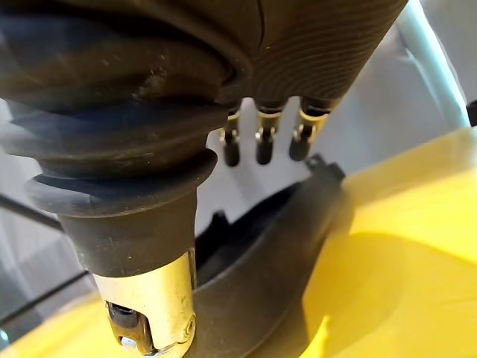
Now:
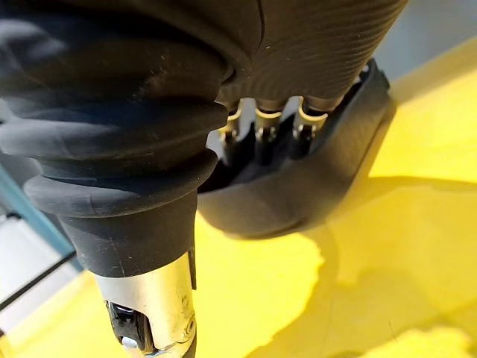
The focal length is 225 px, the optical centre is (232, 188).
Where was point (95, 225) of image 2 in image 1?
on the gripper
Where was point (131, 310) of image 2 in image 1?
on the gripper
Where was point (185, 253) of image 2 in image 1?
on the gripper
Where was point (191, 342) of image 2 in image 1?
on the gripper
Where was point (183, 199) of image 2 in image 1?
on the gripper
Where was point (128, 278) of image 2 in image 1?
on the gripper
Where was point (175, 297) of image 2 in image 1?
on the gripper
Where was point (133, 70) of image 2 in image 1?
on the gripper
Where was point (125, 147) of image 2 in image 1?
on the gripper
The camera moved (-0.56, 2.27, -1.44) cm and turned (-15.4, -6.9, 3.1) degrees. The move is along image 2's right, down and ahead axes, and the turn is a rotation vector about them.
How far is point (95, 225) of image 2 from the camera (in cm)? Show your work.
In image 1: it moves with the camera, so can't triangulate
Estimated depth ≈ 5.6 cm
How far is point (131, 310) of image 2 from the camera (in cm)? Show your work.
In image 1: it moves with the camera, so can't triangulate
Estimated depth ≈ 7.2 cm
